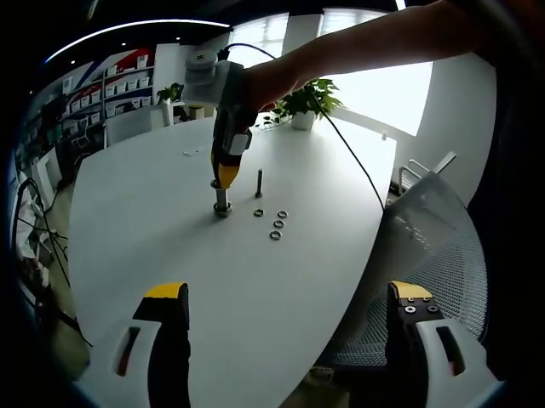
- How big is the depth gap between the potted plant seen at (301, 106) and the bolts seen at (278, 223)?
- 56.3 cm
- The thin small bolt seen at (260, 184) and the spot at pixel (174, 229): which one is nearer to the camera?
- The spot at pixel (174, 229)
- Judge whether the spot at pixel (162, 206) lies more than 70 cm away from the camera. (yes/no)
- No
- Let me know the depth of the spot at pixel (197, 112).
- 277.1 cm
- Give the depth of the spot at pixel (396, 93) relative to the camera.
- 175.5 cm
- i need the depth for the spot at pixel (174, 156)
- 52.3 cm
